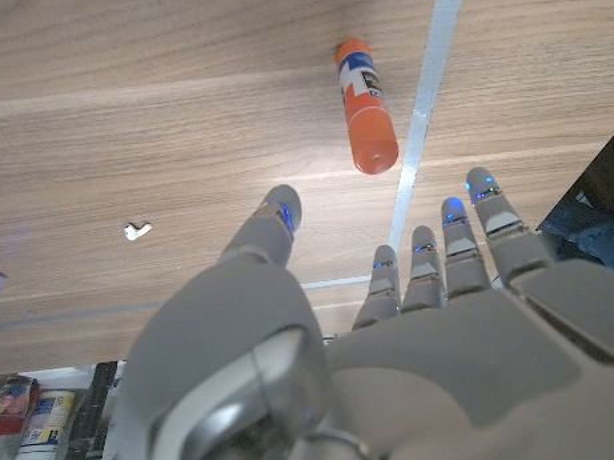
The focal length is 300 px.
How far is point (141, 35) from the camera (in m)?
0.203
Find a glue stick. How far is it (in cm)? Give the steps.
Position in the image: (370, 131)
Edge pixels: (345, 111), (383, 101)
Size in the image = √((383 − 345)² + (111 − 101)²) = 39 px
Physical size ≈ 2.3 cm
Distance = focal length × physical size / size in the image = 300 × 2.3 / 39 = 17.7 cm
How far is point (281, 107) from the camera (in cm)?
25.3
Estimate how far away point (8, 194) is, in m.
0.299
